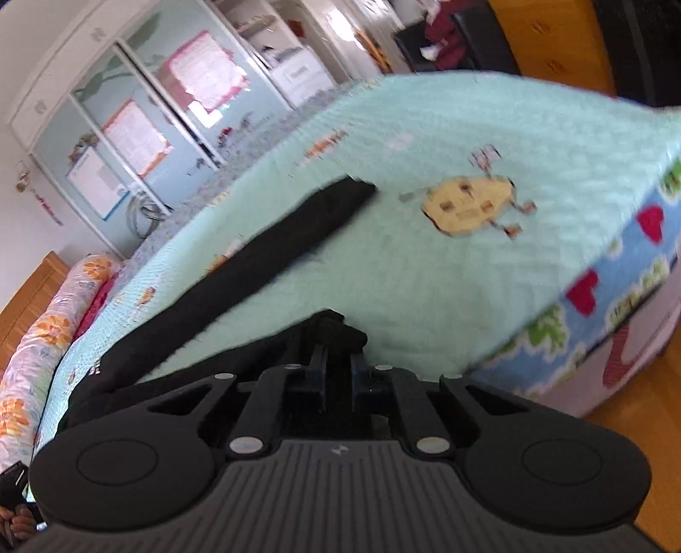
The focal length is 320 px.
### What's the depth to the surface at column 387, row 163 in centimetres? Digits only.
37.5

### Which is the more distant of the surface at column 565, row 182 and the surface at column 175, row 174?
surface at column 175, row 174

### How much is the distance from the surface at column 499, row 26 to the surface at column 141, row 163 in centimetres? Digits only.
267.2

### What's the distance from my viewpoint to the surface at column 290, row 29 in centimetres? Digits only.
220.7

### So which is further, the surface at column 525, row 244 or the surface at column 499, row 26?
surface at column 499, row 26

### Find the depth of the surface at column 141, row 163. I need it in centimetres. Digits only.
216.2

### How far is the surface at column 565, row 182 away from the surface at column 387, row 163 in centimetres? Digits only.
23.1

